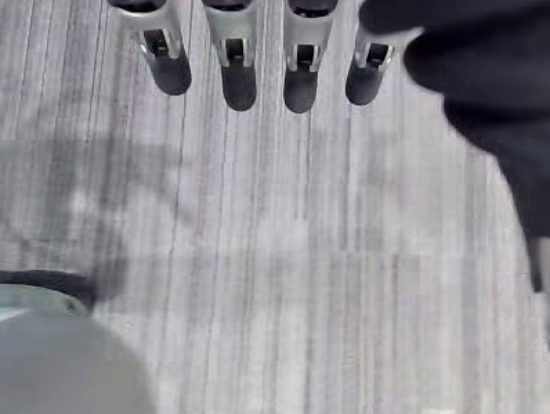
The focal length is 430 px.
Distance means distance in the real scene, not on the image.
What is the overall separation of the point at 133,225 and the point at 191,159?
11.5 centimetres

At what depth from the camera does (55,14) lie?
0.573 metres

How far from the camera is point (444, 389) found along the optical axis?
635 mm

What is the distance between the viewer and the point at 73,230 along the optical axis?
1.843ft

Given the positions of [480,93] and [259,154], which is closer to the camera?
[480,93]

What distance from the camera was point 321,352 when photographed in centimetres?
60.7

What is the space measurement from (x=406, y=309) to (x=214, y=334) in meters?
0.275

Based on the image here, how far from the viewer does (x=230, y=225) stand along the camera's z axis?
1.943ft

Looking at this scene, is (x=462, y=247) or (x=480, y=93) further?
(x=462, y=247)

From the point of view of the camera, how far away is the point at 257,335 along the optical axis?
1.948ft

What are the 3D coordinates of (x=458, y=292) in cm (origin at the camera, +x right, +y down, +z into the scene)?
(27.0, 12.6, 64.5)

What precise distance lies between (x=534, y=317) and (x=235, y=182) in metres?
0.494

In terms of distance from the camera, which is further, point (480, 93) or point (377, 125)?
point (377, 125)

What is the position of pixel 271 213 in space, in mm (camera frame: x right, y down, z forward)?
(-5, 10, 601)

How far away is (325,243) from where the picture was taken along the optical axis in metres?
0.612

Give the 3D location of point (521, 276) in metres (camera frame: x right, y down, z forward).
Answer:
(0.374, 0.104, 0.663)

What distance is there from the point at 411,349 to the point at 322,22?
58.1cm

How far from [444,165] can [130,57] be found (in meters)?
0.478

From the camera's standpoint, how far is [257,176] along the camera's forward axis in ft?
1.969

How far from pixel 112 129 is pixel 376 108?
374 millimetres

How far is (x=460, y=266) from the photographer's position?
2.123 ft
